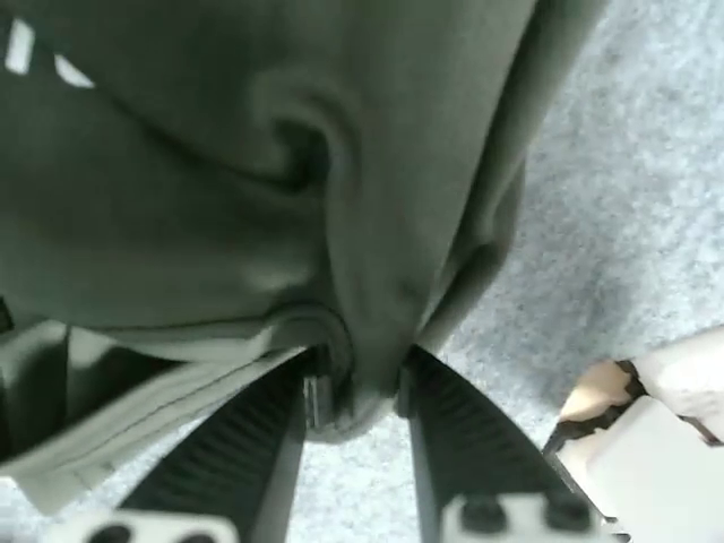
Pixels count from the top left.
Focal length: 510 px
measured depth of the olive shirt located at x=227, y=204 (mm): 121
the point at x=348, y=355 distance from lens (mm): 135
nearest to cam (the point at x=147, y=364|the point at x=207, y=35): point at x=207, y=35
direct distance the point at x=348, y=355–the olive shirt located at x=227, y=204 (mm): 50
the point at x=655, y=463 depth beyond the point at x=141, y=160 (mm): 76
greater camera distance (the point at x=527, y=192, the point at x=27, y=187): point at x=527, y=192
